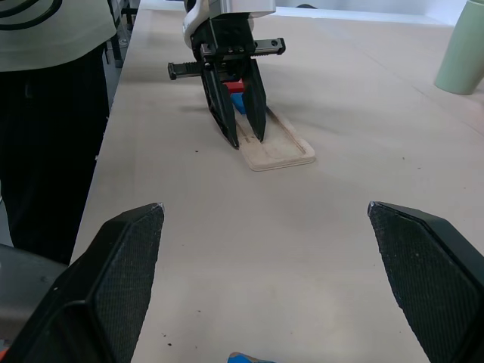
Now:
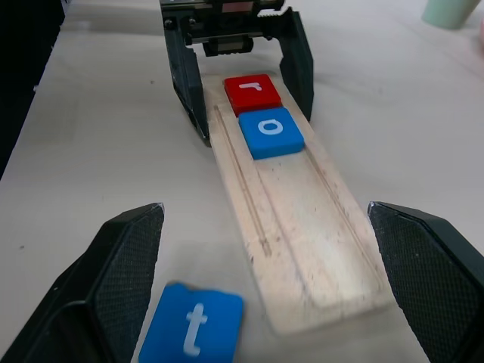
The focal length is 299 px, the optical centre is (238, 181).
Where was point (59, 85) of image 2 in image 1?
[111, 153]
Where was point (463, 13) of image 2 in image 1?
[472, 81]
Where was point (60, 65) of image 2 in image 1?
[112, 134]
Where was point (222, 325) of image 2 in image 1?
out of view
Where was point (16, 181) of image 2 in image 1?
[79, 246]
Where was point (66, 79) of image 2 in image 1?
[118, 148]
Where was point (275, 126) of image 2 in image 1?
moved
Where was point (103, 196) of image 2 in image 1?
hidden
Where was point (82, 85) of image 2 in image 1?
[131, 154]
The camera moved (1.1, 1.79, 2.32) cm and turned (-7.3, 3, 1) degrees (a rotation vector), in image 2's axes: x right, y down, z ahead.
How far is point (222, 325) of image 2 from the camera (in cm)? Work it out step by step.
Same point in image 1: out of view, so can't triangulate
Depth ≈ 10.5 cm
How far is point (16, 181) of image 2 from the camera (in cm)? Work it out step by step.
Same point in image 1: (79, 246)
Lens distortion: small
With the camera's turn undone = (79, 246) rotated by (7.3, -3, -1) degrees = (63, 211)
Disparity in x = 63 - 16 = 47 px
Pixels from centre = 63 - 238 = -175 px
Depth = (focal length * move right - pixels from centre * move ahead) / disparity = (299 * 1.1 - (-175) * 2.32) / 47 = (328.9 - (-406)) / 47 = 734.9 / 47 = 15.6 cm
